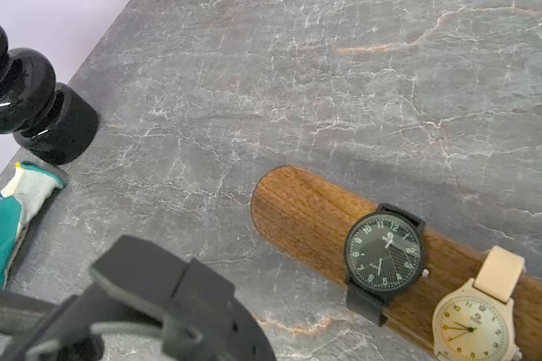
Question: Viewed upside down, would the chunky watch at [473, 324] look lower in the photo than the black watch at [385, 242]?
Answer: no

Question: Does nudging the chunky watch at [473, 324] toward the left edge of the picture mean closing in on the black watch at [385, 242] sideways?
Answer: yes

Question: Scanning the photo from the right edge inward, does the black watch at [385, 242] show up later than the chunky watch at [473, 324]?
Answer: yes

